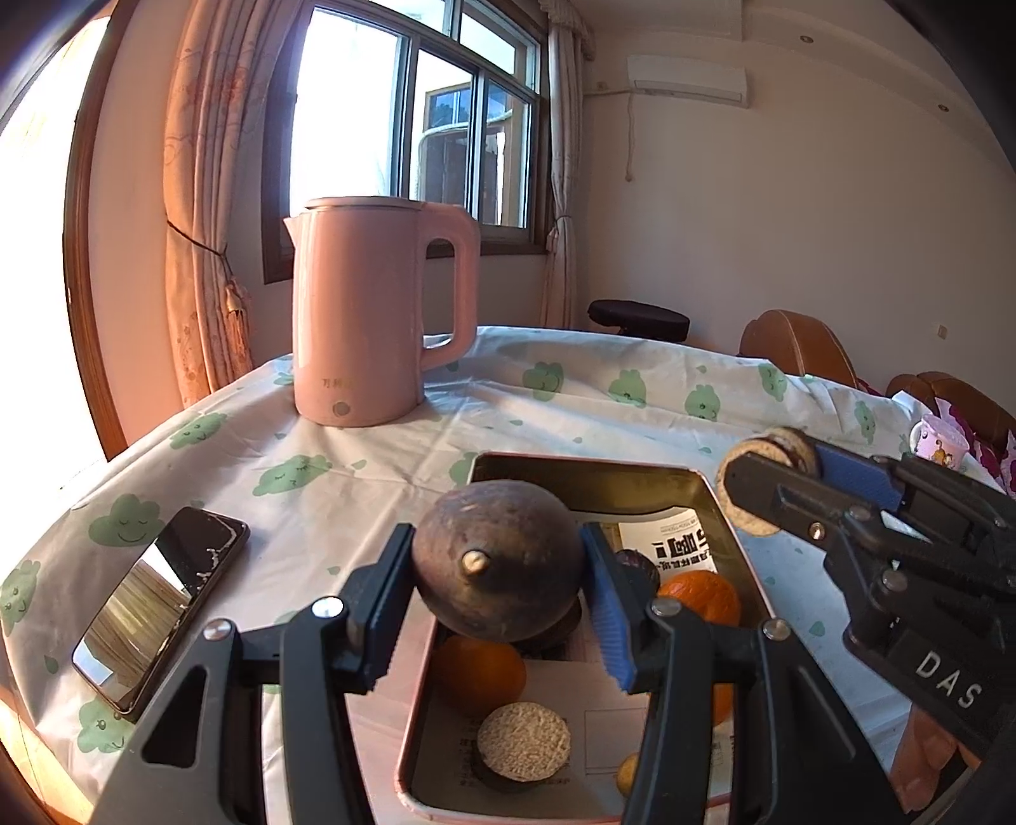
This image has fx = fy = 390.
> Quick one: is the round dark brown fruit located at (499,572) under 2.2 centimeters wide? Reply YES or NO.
NO
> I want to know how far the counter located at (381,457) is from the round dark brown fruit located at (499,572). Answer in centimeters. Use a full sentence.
A straight line from the counter located at (381,457) to the round dark brown fruit located at (499,572) would be 24.2 centimeters long.
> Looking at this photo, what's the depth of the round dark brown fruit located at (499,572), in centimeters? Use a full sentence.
From the viewpoint of this photo, the round dark brown fruit located at (499,572) is 8.7 centimeters away.
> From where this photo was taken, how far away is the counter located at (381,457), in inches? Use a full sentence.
The counter located at (381,457) is at a depth of 12.2 inches.
